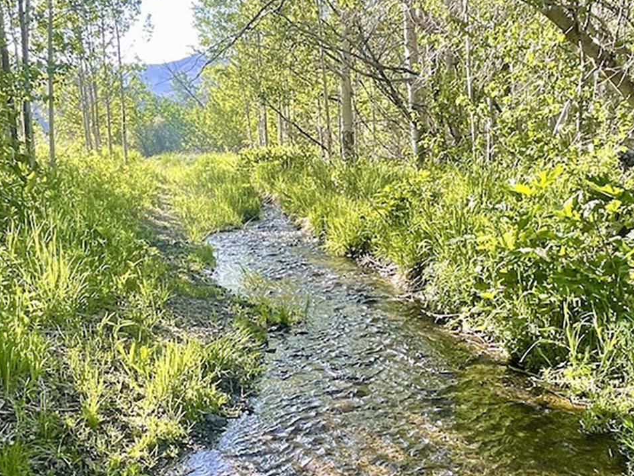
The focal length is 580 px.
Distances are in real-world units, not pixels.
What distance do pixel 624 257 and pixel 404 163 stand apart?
8.83 metres

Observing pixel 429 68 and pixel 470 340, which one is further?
pixel 429 68

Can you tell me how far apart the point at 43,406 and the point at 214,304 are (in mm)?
3251

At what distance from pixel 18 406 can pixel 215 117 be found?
31.8m

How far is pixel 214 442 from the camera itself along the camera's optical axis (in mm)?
4114

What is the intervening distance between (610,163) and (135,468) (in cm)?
493

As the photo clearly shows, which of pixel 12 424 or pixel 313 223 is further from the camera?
pixel 313 223

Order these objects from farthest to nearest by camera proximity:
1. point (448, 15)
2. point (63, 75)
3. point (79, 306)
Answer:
point (448, 15) → point (63, 75) → point (79, 306)

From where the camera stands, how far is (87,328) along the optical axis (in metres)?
5.09

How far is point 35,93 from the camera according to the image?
6738mm

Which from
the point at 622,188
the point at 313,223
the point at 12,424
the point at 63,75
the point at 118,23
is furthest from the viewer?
the point at 118,23

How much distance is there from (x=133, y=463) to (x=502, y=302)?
368cm

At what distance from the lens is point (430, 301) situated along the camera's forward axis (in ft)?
21.8

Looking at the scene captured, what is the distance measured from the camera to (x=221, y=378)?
4929 millimetres

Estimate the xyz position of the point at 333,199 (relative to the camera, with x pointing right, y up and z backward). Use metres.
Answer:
(0.32, 0.67, -11.40)

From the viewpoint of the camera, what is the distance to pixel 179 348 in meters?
4.86

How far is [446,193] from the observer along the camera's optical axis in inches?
334

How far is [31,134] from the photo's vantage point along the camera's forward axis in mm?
10005

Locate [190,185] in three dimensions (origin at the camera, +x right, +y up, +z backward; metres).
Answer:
(-4.05, 1.59, -19.17)

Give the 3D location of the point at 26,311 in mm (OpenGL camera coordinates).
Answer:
(-2315, -607, -4652)

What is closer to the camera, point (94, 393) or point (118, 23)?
point (94, 393)

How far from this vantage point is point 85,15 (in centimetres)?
1306

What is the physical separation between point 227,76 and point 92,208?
14.0 m
